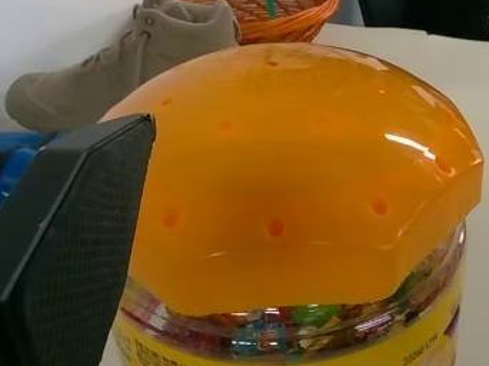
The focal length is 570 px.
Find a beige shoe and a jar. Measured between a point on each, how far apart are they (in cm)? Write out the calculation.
Beige shoe: pixel (170, 30), depth: about 59.1 cm
Jar: pixel (332, 349), depth: about 15.4 cm
Offset in the image plane: about 20.7 cm
Depth offset = 59.1 - 15.4 = 43.7 cm
Distance = sqrt(offset in the image plane^2 + depth offset^2) = sqrt(20.7^2 + 43.7^2) = 48.4 cm
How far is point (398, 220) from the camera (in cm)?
14.3
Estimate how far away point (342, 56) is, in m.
0.20
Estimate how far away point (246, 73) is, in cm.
19.1
